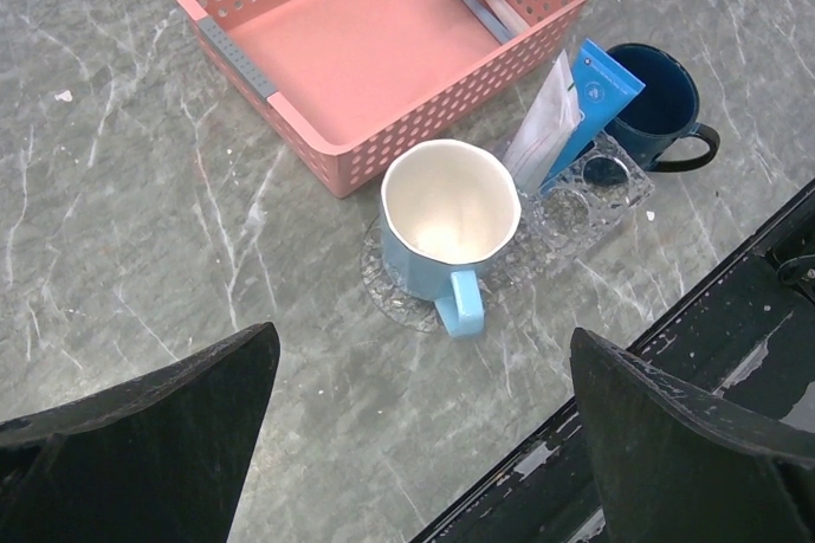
the dark blue mug near (x=655, y=121) side relative to gripper (left/right) = right
gripper approach offset of the dark blue mug near (x=655, y=121) (metres) = 0.308
